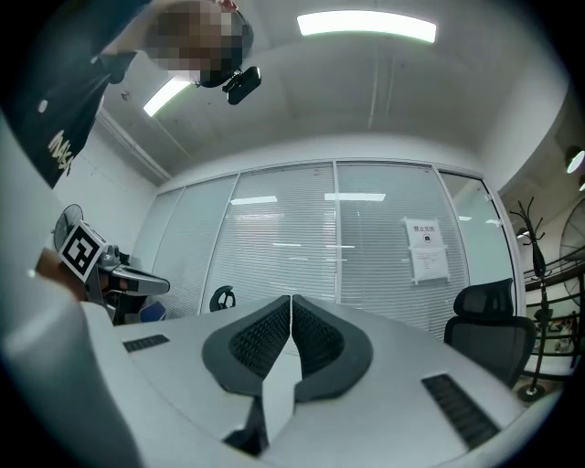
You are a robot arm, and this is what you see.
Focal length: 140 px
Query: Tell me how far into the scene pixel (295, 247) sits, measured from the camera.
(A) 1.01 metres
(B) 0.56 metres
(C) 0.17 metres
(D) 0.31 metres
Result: (A)
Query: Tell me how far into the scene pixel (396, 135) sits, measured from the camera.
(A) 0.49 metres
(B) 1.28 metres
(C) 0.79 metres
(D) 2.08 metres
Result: (B)
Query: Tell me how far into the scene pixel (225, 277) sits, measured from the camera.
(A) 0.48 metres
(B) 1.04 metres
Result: (B)
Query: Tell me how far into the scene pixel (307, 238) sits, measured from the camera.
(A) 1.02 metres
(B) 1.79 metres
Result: (A)
